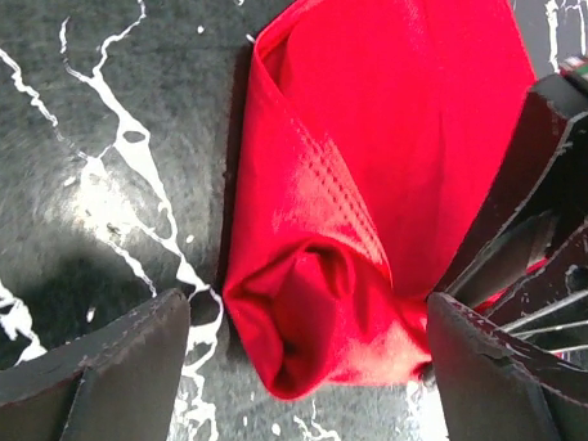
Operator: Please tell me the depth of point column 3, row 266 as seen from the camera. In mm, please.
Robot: 143 millimetres
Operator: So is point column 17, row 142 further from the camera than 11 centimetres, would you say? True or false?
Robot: true
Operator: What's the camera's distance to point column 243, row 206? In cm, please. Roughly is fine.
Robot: 17 centimetres
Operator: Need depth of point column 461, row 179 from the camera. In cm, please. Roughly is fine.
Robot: 24 centimetres
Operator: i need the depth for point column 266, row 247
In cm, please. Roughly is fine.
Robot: 17 centimetres
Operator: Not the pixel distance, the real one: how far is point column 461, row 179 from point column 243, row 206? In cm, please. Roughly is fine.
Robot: 12 centimetres
